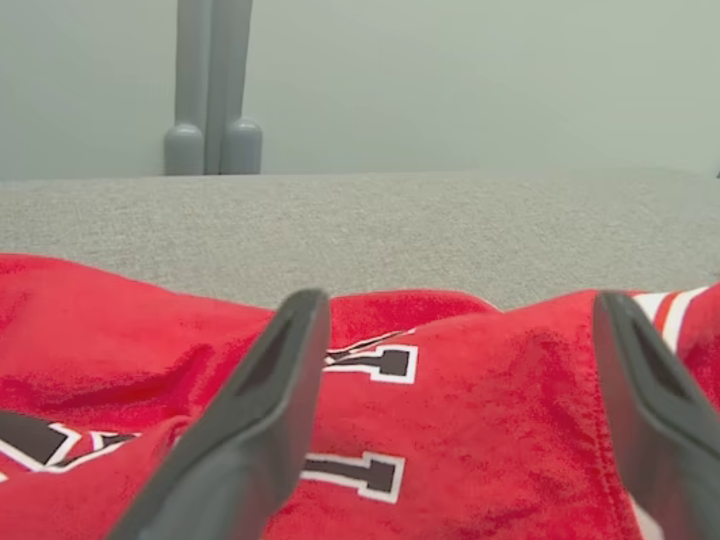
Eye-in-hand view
- the spot at pixel x=572, y=236 observed depth: 418 mm
- the spot at pixel x=72, y=236 observed depth: 320 mm
- the spot at pixel x=255, y=6 observed depth: 652 mm
